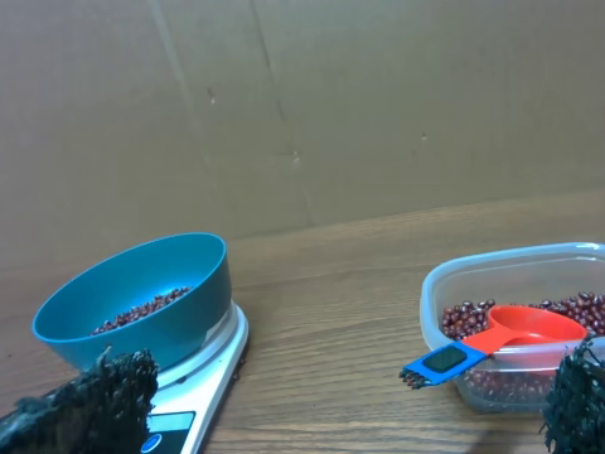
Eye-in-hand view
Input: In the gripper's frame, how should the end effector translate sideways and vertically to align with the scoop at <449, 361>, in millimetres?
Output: 49 mm to the right; 88 mm down
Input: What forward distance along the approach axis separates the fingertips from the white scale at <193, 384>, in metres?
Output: 0.187 m
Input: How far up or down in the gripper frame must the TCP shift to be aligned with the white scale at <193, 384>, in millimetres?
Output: 196 mm down
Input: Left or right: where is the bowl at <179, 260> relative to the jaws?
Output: Left
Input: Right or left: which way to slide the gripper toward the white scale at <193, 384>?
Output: Left
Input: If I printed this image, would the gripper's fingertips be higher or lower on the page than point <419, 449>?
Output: Higher
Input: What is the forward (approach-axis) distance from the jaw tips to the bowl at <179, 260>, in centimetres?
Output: 31.8 cm
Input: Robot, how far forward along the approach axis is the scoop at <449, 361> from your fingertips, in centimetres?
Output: 10.0 cm
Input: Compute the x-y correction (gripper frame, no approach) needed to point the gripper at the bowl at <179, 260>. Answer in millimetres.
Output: 197 mm to the left; 150 mm down
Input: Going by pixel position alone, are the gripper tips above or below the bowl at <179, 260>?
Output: Below
